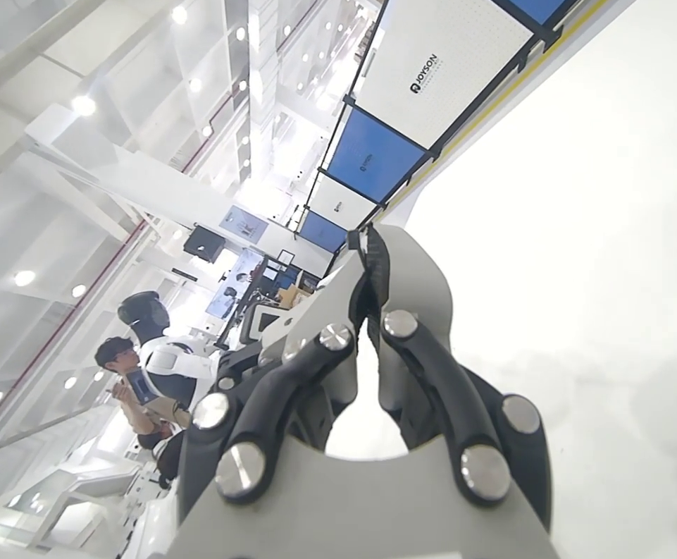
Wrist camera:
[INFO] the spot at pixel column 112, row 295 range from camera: 654.5 cm
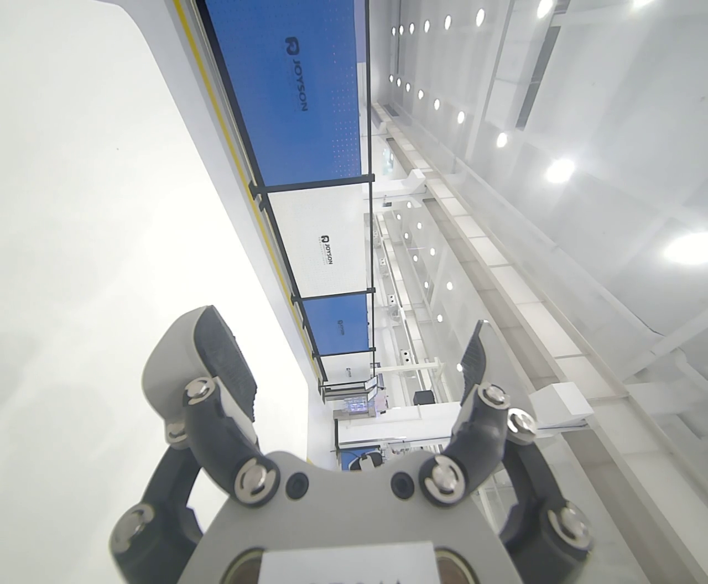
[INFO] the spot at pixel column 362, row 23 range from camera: 157.1 cm
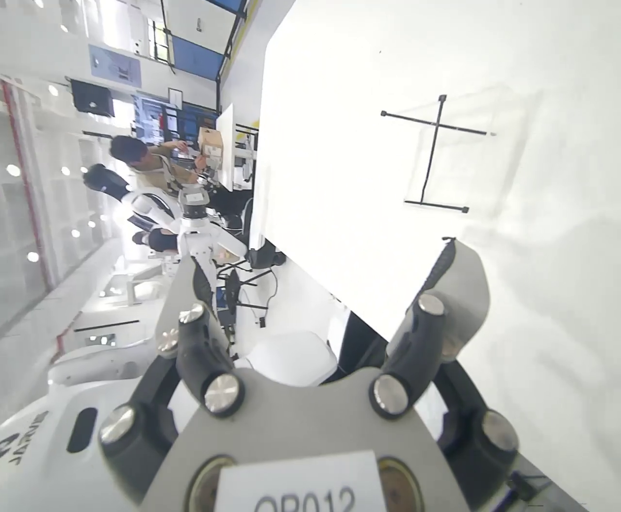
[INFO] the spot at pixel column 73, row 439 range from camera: 30.1 cm
